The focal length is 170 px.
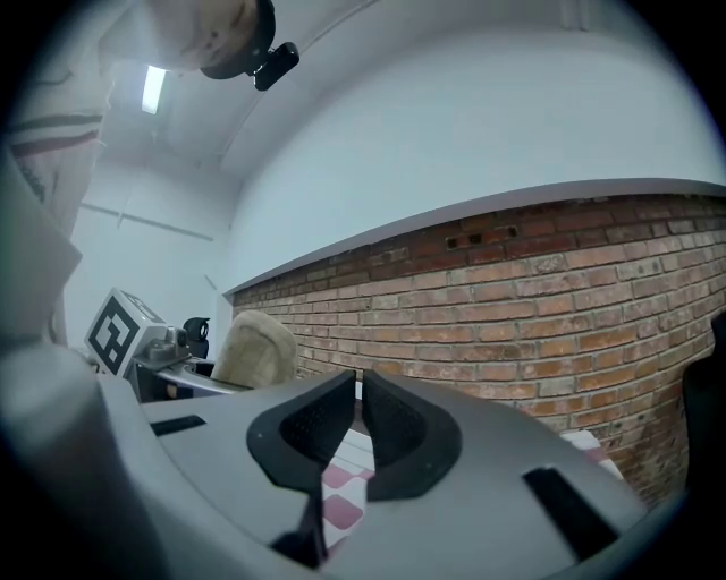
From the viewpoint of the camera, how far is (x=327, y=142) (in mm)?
816

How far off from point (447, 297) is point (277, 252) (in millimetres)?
887

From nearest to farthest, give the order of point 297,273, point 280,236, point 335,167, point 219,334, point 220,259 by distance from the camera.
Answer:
1. point 335,167
2. point 280,236
3. point 297,273
4. point 219,334
5. point 220,259

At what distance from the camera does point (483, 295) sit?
0.449m

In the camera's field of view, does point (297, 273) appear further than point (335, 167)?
Yes

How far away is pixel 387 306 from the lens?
2.066ft

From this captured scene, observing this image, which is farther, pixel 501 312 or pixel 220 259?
pixel 220 259

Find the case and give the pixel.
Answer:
(115,333)

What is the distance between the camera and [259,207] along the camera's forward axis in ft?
4.188

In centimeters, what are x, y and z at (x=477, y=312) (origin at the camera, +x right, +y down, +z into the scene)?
(33.5, 7.1, 45.3)

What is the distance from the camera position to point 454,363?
465 mm

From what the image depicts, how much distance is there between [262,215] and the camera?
117.3 cm

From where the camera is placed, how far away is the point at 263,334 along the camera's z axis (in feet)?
0.464

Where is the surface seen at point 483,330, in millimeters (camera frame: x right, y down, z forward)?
(349, 123, 433)

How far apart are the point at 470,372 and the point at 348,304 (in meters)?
0.520

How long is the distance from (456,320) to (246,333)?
1.726 feet

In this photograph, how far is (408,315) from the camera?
1.890 ft

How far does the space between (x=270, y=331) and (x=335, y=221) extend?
1.950 ft
